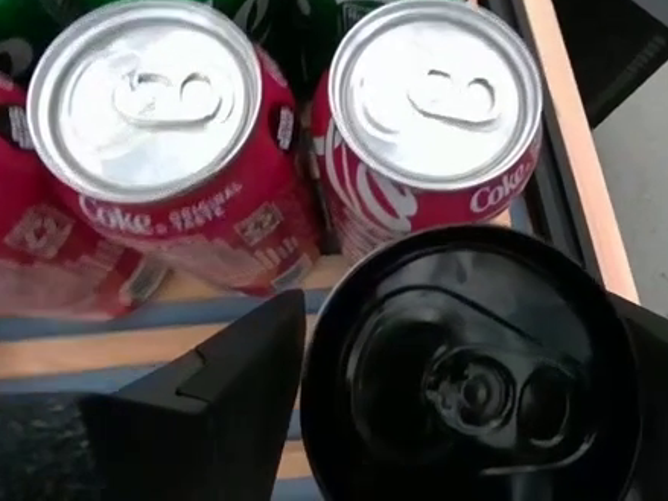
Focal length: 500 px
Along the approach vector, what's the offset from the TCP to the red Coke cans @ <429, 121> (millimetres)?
~30 millimetres
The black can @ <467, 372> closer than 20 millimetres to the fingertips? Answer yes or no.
no
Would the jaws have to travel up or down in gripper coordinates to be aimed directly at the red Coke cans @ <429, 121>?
up
